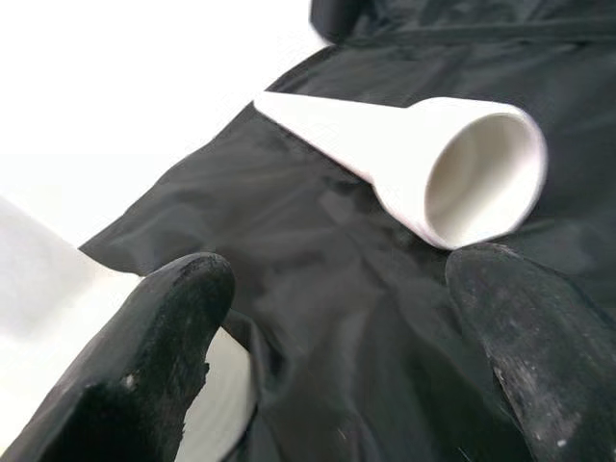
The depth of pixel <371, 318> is 148mm.
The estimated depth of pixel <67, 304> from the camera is 125mm.
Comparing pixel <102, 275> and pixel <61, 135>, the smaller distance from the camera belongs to pixel <102, 275>.
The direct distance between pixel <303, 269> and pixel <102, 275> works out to 90mm.
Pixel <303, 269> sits 195mm from the camera.
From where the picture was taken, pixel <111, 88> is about 439mm away.
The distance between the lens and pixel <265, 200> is 280mm.
